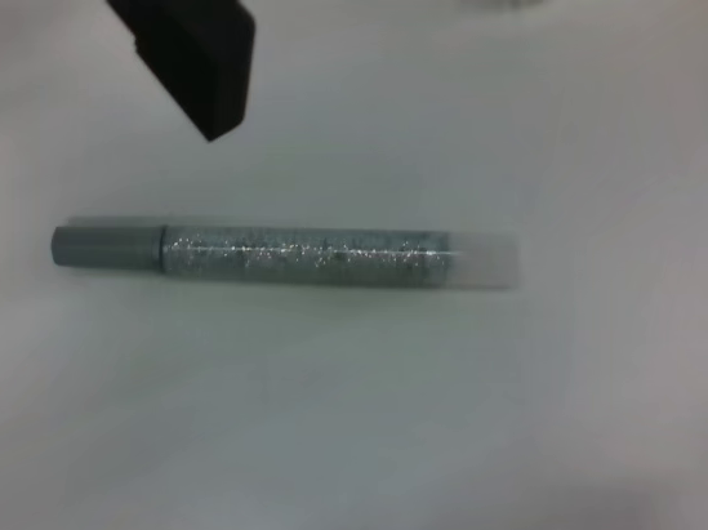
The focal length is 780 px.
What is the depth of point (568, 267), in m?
0.220
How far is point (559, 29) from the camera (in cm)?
24.4
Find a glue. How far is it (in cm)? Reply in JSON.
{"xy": [283, 254], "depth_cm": 22.2}
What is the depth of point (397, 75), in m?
0.245
